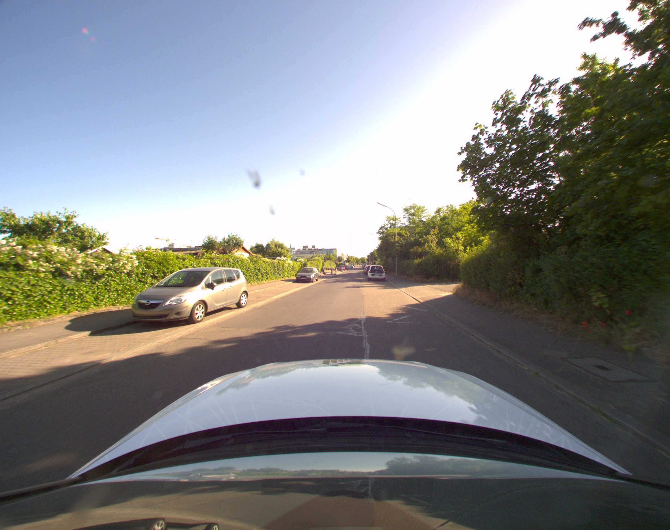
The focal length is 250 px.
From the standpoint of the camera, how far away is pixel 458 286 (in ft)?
39.1

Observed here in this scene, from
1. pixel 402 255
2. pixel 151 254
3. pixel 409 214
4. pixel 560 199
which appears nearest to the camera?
pixel 560 199

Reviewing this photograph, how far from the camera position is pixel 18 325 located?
5815 millimetres

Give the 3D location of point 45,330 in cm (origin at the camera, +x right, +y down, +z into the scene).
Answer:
(-633, 143, 539)

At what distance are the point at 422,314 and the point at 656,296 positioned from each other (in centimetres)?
460

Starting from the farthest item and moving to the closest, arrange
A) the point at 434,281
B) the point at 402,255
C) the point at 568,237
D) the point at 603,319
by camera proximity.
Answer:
the point at 402,255
the point at 434,281
the point at 568,237
the point at 603,319

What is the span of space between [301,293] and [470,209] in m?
9.80

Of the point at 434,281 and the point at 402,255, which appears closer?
the point at 434,281

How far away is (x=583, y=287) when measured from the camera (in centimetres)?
494

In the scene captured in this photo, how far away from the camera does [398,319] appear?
6.93 m

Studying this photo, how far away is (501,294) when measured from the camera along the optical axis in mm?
7840

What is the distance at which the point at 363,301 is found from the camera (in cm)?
1033

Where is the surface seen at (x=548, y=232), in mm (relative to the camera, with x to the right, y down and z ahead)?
(5527, -816, 6631)

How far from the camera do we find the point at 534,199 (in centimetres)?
683

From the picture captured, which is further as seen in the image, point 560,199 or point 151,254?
point 151,254

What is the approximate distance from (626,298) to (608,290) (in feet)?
1.52

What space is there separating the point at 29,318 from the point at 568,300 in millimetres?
12619

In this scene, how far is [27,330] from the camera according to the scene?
5.40 metres

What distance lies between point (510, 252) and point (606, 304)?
151 inches

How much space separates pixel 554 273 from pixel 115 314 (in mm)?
11381

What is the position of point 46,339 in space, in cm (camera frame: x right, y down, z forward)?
(-595, 153, 509)

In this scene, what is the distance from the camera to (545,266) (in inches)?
229
